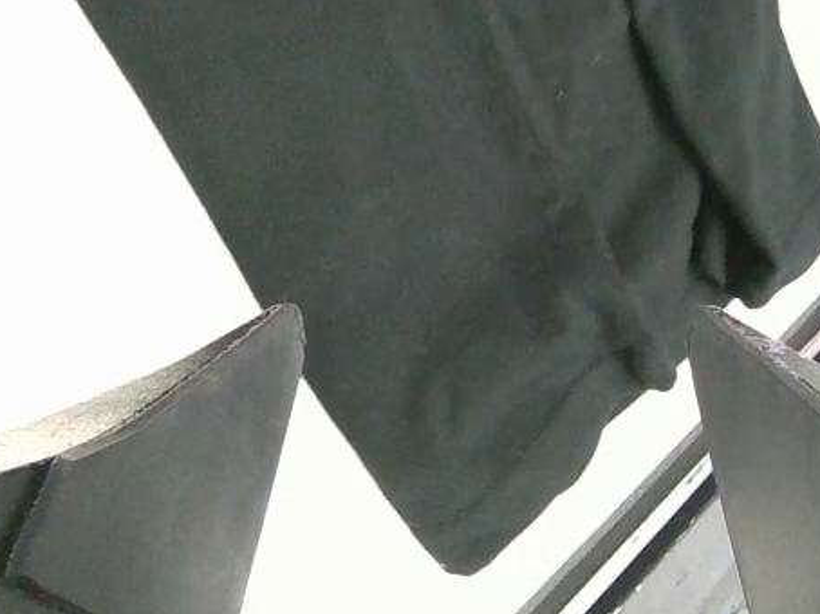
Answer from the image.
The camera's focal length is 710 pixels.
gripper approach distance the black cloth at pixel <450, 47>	12 centimetres
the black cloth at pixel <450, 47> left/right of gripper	Left
